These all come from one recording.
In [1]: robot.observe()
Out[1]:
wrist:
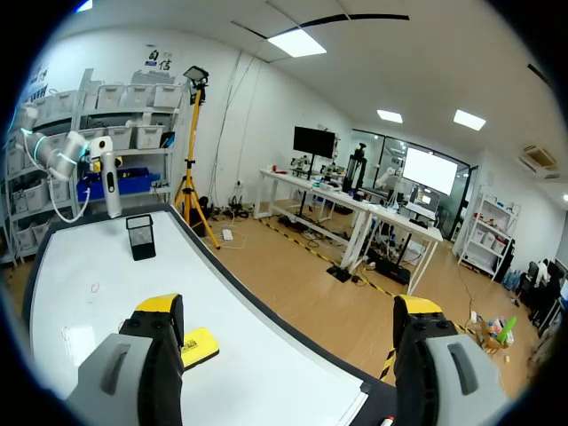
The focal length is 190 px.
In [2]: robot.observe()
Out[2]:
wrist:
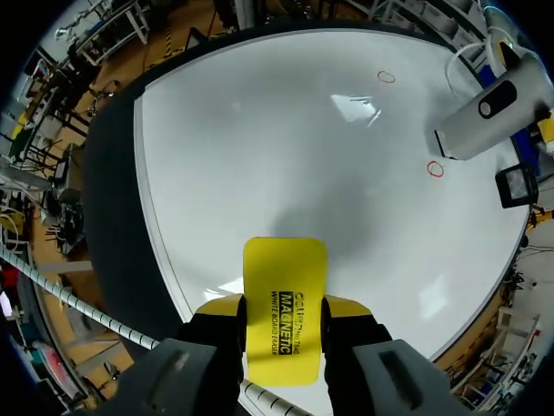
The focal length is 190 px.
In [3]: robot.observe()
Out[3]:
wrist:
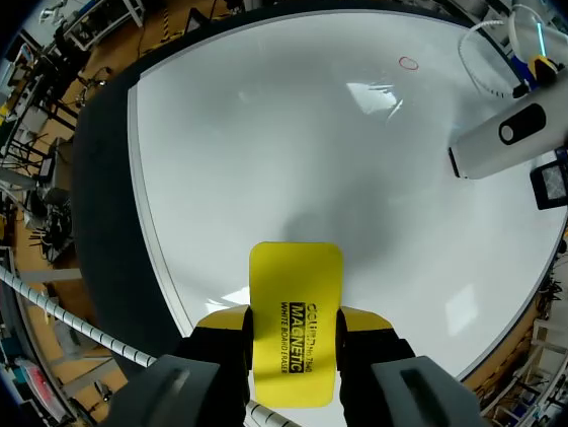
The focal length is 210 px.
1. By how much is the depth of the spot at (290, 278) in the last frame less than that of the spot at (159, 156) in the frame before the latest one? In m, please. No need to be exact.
0.1m
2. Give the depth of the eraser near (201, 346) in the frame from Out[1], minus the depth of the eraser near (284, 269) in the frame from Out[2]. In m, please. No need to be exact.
0.1m
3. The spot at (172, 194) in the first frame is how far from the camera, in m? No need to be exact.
about 1.9m
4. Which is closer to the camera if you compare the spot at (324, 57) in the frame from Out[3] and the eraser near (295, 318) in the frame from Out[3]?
the eraser near (295, 318) in the frame from Out[3]
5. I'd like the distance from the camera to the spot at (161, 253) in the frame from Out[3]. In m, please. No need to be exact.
about 0.2m
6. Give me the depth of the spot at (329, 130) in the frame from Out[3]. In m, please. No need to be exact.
about 0.2m
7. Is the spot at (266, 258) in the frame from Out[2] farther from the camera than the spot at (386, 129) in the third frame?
nope
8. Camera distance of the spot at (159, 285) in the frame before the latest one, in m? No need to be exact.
about 0.2m
